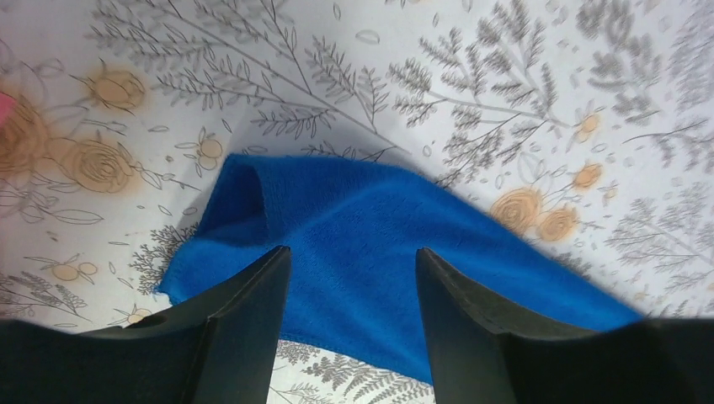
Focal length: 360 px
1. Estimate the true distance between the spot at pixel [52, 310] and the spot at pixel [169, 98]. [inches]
5.6 in
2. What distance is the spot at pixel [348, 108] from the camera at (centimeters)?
18.3 cm
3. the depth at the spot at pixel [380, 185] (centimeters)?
19.3 cm
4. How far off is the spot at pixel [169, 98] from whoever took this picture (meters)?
0.163 m
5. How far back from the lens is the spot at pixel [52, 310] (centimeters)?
20.0 cm
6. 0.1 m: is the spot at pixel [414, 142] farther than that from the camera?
Yes
